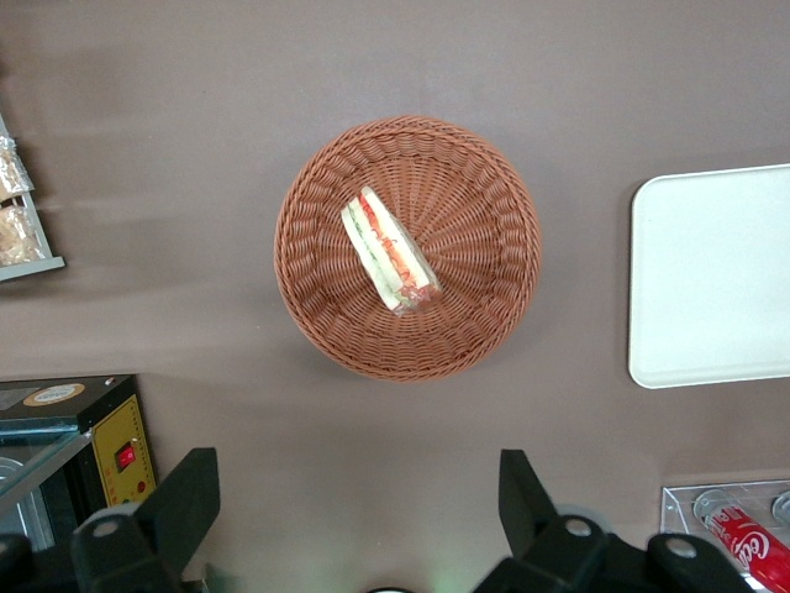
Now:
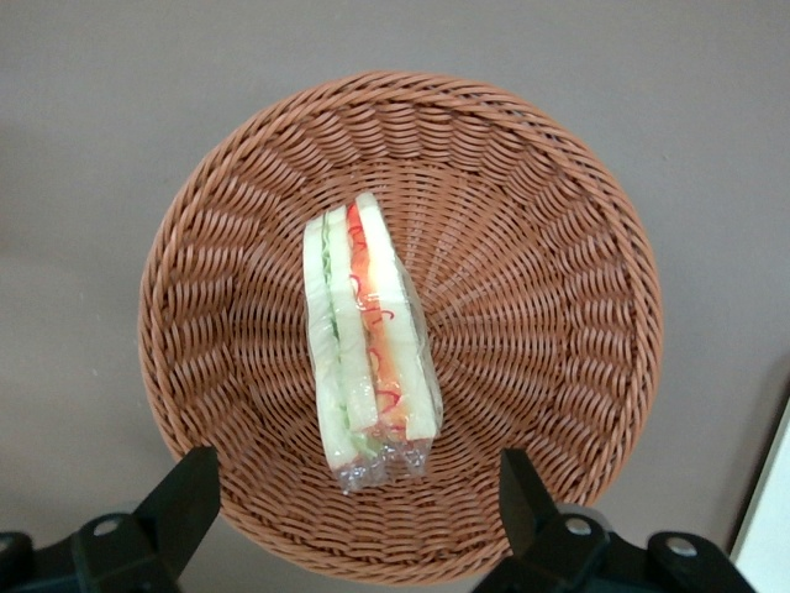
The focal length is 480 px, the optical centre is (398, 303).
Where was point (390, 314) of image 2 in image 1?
[395, 240]
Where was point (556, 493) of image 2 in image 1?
[510, 304]
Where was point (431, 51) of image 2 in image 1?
[372, 97]
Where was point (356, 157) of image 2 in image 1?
[353, 169]
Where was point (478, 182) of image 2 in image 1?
[420, 159]
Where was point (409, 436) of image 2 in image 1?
[418, 286]
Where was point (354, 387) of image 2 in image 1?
[389, 275]
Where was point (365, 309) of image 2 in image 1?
[383, 242]
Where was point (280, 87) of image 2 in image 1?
[301, 145]
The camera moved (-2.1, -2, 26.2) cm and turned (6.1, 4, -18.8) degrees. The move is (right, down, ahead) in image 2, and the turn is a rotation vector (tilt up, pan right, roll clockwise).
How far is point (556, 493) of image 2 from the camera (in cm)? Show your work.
In image 1: (510, 304)
Lens distortion: small
Corrected for the turn = (510, 304) rotated by (-6.1, -4, 18.8) degrees = (462, 385)
Parallax in y = 385 - 493 = -108 px
Pixels from centre = 385 - 303 = 82 px
Depth = (focal length * move down - pixels from centre * move ahead) / parallax = (480 * (-2) - 82 * 26.2) / (-108) = (-960 - 2148.4) / (-108) = -3108.4 / (-108) = 28.8 cm
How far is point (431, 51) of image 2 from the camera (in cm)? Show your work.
In image 1: (372, 97)
Lens distortion: small
Corrected for the turn = (372, 97) rotated by (-6.1, -4, 18.8) degrees = (398, 151)
Parallax in y = 151 - 51 = 100 px
Pixels from centre = 151 - 303 = -152 px
Depth = (focal length * move down - pixels from centre * move ahead) / parallax = (480 * (-2) - (-152) * 26.2) / 100 = (-960 - (-3982.4)) / 100 = 3022.4 / 100 = 30.2 cm
